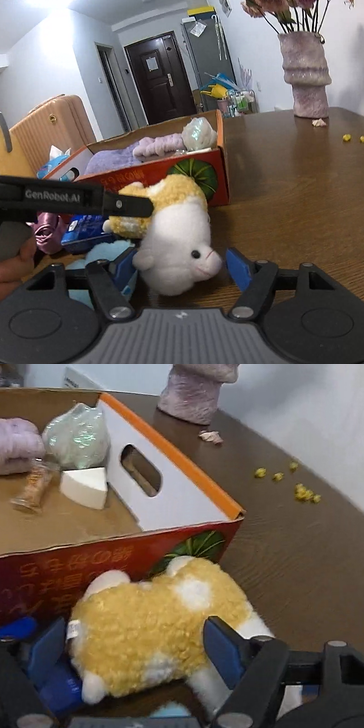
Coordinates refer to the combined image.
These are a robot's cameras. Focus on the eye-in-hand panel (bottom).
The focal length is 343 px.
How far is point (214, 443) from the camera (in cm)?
53.2
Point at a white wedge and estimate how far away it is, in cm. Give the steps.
Pixel: (85, 486)
Endpoints: (81, 470), (85, 507)
Size in pixels = √((85 - 81)² + (507 - 470)²) = 37 px
True size ≈ 3.3 cm
Depth = focal length × true size / size in pixels = 343 × 3.3 / 37 = 30.6 cm
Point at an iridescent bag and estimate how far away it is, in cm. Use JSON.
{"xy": [78, 437], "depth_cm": 28.9}
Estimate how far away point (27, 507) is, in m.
0.259
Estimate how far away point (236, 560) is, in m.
0.296
